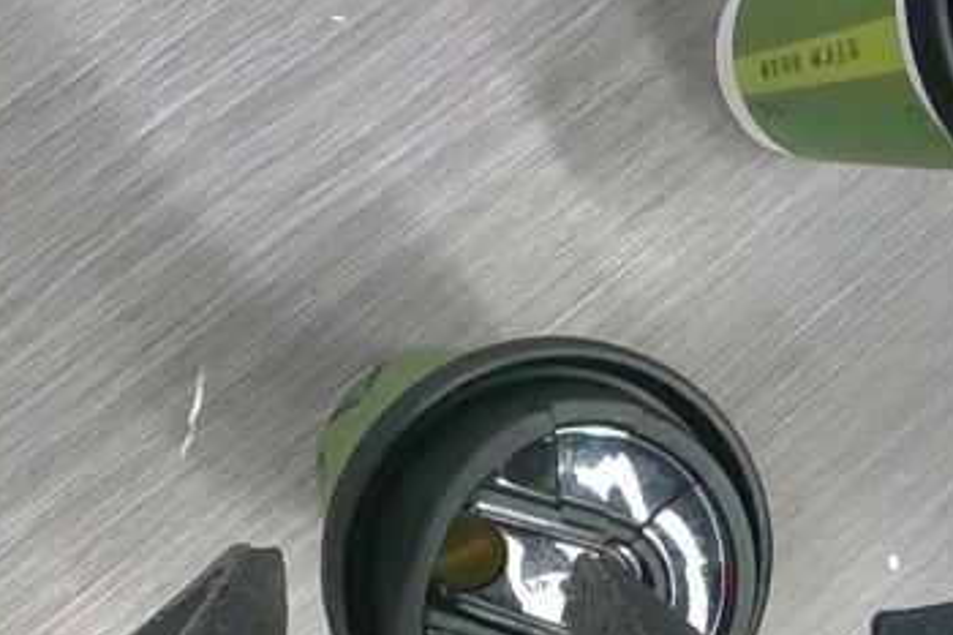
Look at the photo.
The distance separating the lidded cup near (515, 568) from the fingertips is 0.05 metres.
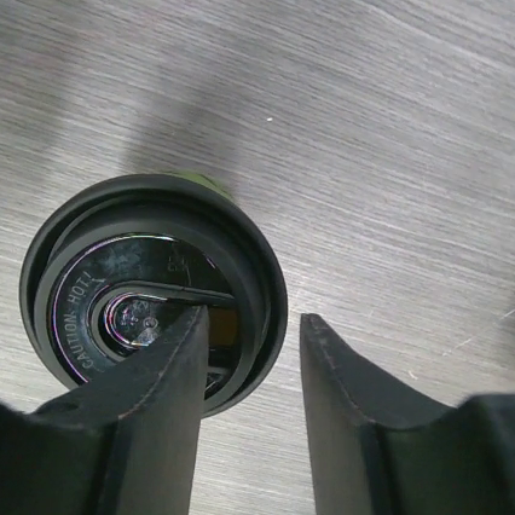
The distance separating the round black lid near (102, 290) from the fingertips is 0.05 metres.
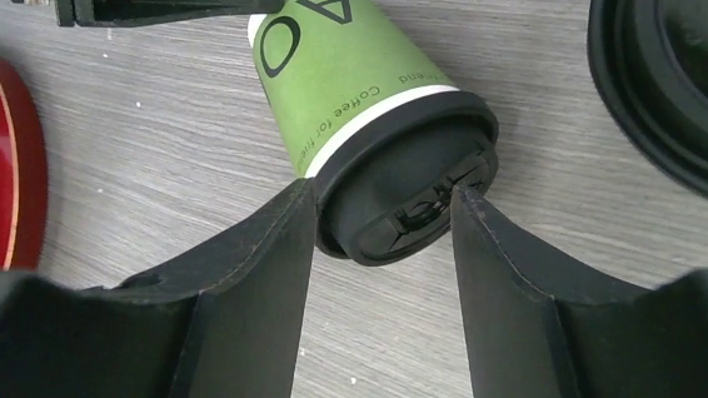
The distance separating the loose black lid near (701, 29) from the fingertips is 0.09 metres.
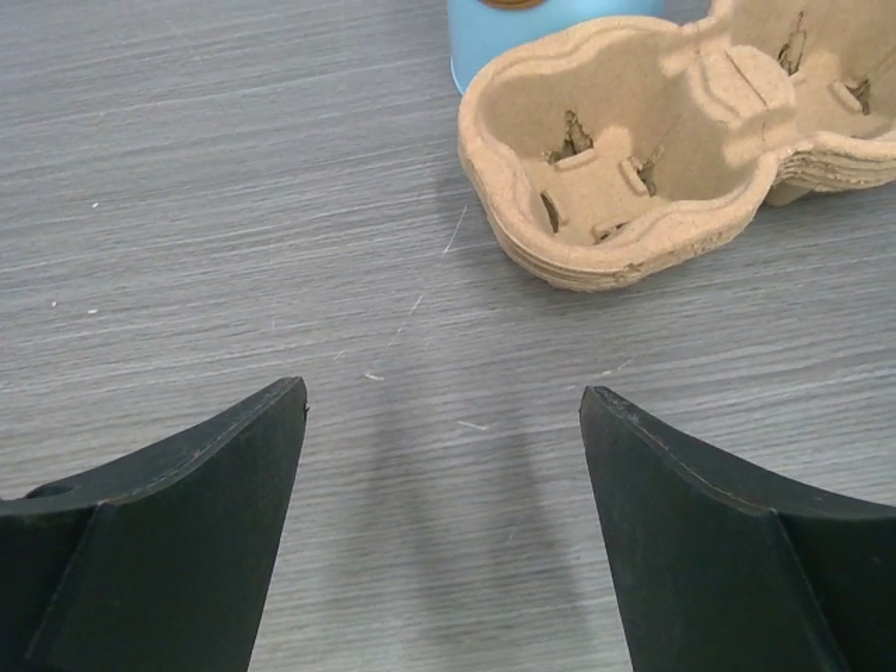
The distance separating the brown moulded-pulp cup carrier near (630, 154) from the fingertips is 0.16 metres.
